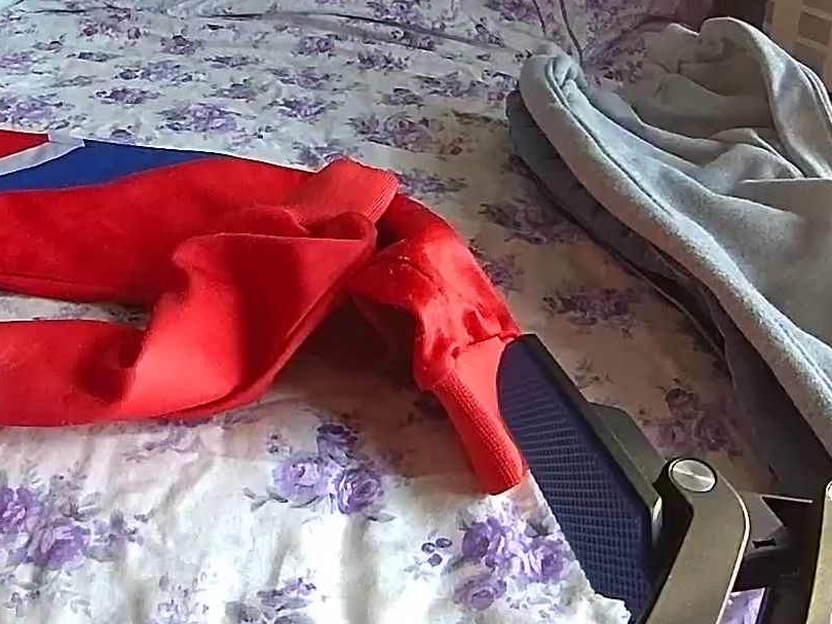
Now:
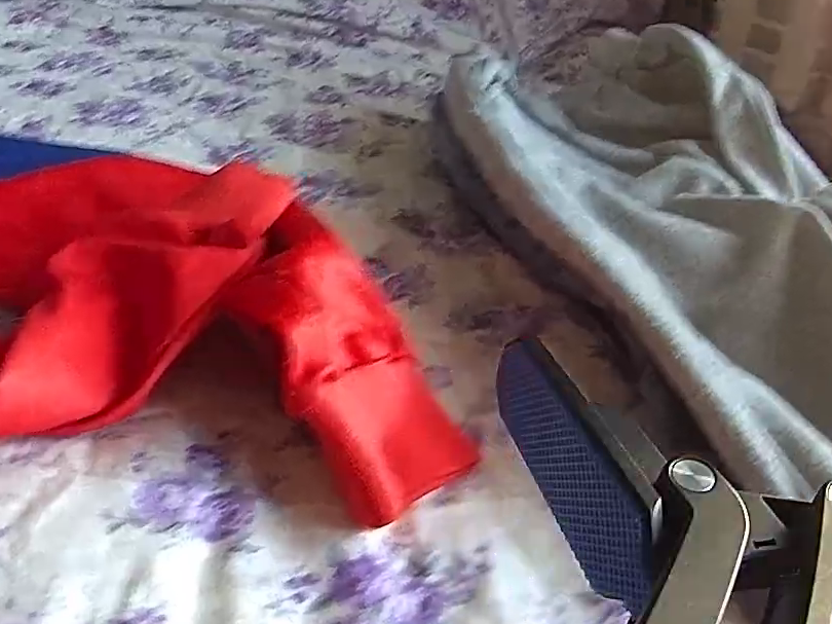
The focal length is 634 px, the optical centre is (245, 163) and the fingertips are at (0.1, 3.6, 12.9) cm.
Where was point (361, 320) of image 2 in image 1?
[474, 301]
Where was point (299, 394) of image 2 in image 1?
[430, 368]
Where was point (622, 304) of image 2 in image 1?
[705, 280]
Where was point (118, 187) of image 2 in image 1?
[218, 188]
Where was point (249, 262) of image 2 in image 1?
[366, 251]
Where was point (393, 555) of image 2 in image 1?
[514, 518]
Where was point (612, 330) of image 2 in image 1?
[694, 306]
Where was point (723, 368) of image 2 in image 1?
[798, 335]
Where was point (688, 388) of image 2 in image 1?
[770, 353]
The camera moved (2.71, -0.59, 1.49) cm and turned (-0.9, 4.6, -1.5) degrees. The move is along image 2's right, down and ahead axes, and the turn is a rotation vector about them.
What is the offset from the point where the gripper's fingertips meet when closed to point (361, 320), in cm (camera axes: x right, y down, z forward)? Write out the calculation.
Match in image 1: (474, 301)
Lens distortion: too large to triangulate
Depth by eye ≈ 21.8 cm
Right of the camera ≈ 4.1 cm
Down from the camera ≈ 5.6 cm
From the fingertips = (right, down, depth) - fingertips = (4.1, 5.6, 21.8) - (0.1, 3.6, 12.9) = (4.0, 2.0, 8.9) cm
Between the fingers? no
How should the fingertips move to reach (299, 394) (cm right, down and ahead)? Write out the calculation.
Match in image 1: (430, 368)
Lens distortion: too large to triangulate
Depth by eye ≈ 18.8 cm
Right of the camera ≈ 1.7 cm
Down from the camera ≈ 7.2 cm
From the fingertips = (right, down, depth) - fingertips = (1.7, 7.2, 18.8) - (0.1, 3.6, 12.9) = (1.6, 3.6, 5.9) cm
Between the fingers? no
